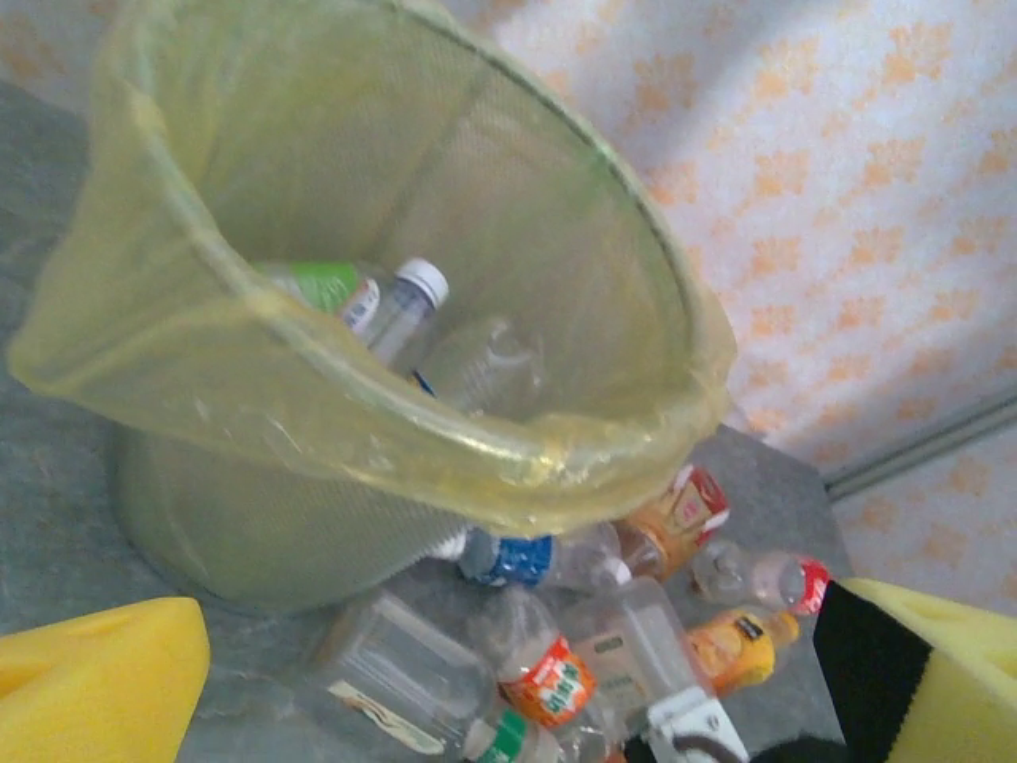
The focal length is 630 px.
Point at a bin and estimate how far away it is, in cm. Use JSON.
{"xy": [347, 131], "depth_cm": 35.6}
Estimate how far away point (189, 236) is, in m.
0.169
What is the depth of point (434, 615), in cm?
45.4
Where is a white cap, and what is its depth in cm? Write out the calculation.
Location: (418, 271)
Opposite edges: (405, 263), (447, 296)
Apparent span = √((447 - 405)² + (296 - 263)²) = 53 px
Physical span ≈ 3.1 cm
Distance = focal length · physical span / apparent span = 630 · 3.1 / 53 = 36.8 cm
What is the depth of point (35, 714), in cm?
6.3
